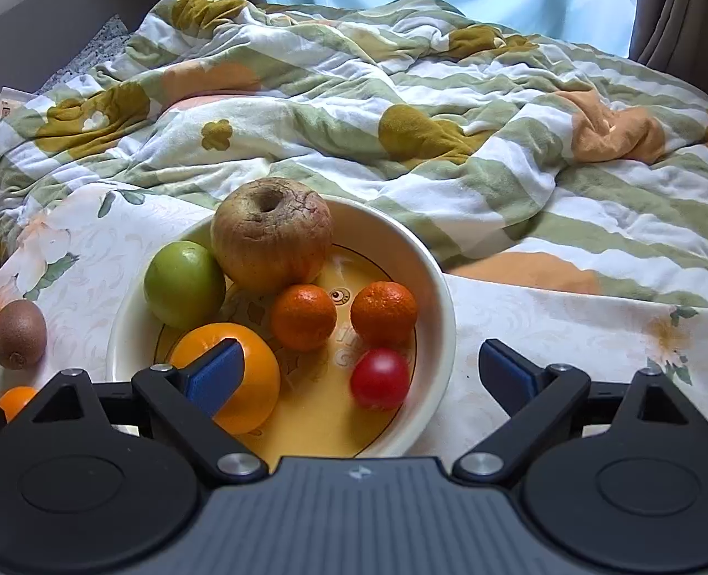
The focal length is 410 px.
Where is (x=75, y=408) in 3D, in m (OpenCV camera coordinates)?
(-0.065, 0.030, 0.077)

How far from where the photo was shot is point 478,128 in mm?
632

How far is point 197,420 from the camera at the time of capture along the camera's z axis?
0.237 ft

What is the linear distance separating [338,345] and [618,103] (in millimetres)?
797

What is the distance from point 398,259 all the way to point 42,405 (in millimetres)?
203

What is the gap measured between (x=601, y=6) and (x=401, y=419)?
134.3 centimetres

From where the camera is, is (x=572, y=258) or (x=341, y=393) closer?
(x=341, y=393)

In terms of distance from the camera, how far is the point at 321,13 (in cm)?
103.2

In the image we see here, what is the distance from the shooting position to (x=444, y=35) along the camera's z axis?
2.704 feet

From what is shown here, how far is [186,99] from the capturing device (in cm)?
76.8

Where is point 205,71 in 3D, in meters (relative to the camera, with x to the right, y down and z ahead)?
(-0.321, -0.456, 0.754)

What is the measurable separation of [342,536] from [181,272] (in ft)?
0.66

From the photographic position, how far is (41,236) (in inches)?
13.21

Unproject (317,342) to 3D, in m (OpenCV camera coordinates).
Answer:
(-0.019, 0.029, 0.218)

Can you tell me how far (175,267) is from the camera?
21.9cm

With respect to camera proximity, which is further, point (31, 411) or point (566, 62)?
point (566, 62)

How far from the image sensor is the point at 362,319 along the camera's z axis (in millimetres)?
215

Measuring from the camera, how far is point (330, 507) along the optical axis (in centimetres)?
5.2

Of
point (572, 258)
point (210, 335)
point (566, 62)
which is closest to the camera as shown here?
point (210, 335)

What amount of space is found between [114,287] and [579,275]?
0.45m

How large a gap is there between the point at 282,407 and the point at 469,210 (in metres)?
0.33

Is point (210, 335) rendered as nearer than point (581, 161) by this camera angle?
Yes

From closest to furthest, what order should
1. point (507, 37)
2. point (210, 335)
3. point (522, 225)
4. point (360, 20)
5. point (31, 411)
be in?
point (31, 411)
point (210, 335)
point (522, 225)
point (507, 37)
point (360, 20)
